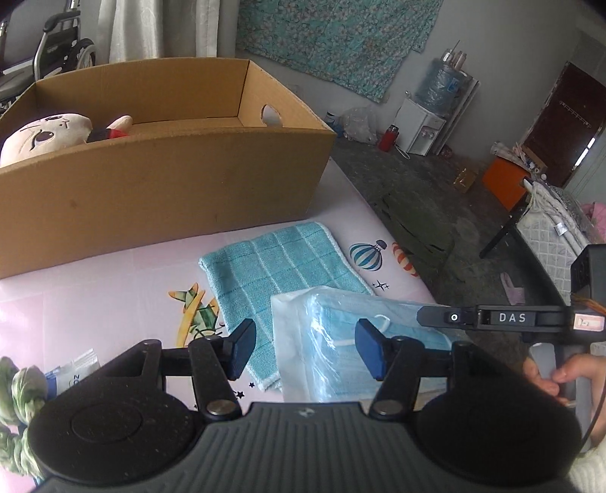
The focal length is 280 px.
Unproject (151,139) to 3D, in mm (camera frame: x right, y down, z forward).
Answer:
(-111, -85, 171)

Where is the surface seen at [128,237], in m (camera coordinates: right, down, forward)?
(-0.164, -0.017, 0.228)

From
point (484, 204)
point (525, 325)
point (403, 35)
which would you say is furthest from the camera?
point (484, 204)

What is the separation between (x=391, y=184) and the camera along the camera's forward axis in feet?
5.06

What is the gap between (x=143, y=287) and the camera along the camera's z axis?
22.5 centimetres

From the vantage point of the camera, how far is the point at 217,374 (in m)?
0.07

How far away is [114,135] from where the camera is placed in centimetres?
22.8

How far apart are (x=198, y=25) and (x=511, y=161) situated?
7.958ft

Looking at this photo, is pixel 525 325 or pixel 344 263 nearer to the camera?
pixel 525 325

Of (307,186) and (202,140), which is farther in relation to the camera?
(307,186)

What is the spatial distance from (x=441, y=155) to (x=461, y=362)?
2.57 m

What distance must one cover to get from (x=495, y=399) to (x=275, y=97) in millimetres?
401

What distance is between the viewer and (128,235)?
0.740 feet

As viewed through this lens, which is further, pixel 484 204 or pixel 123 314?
pixel 484 204

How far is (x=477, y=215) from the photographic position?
1.66 metres

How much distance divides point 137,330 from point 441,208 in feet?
5.53

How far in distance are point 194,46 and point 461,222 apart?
5.336ft

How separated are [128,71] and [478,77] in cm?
250.9

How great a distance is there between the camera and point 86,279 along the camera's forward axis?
20.7 centimetres

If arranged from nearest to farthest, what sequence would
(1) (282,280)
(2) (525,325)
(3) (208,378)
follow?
(3) (208,378)
(2) (525,325)
(1) (282,280)

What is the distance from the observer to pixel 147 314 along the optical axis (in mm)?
212

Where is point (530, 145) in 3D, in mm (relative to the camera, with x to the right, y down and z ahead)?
(2755, -1358, 2430)

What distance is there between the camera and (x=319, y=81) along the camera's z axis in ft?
4.93
